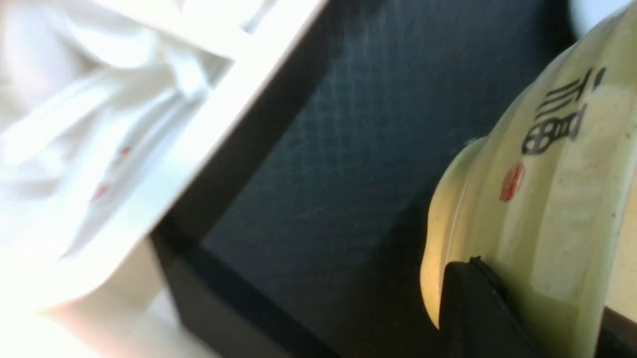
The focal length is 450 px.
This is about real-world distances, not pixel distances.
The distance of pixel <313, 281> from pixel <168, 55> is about 15.0cm.
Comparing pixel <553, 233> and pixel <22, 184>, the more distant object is pixel <22, 184>.
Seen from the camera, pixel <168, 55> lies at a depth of 22.2cm.
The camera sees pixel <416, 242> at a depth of 28.1cm.
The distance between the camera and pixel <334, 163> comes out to 28.6cm.
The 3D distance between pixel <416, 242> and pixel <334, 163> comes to 7.2cm.
